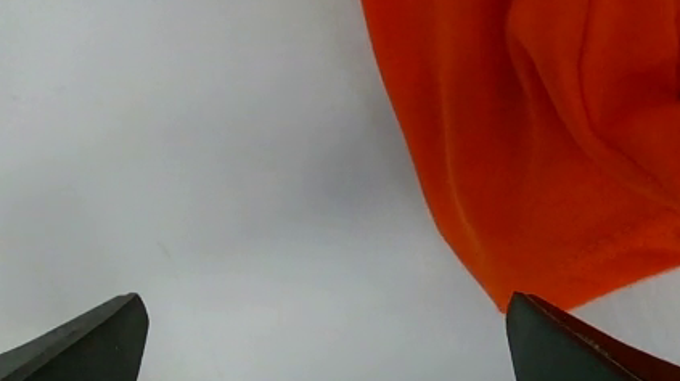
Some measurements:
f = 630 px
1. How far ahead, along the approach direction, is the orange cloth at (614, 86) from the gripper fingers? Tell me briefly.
1.8 inches.
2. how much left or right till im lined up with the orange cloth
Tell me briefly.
2.9 inches right.
